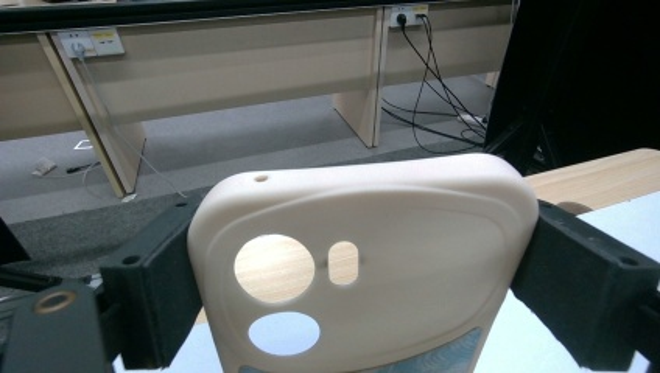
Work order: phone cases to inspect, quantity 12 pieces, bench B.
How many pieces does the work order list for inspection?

The work order lists 12 pieces.

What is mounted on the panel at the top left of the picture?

A white power outlet

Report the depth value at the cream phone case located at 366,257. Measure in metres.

~0.08 m

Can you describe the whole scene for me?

Two dark gripper fingers hold a pale phone case with camera cutouts up close to the camera. Behind it are light wooden desk panels with power outlets and hanging cables, above a grey floor. Part of a wooden surface with something white on it shows at the lower right.

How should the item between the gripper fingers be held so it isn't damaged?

Gently by its sides, without squeezing hard

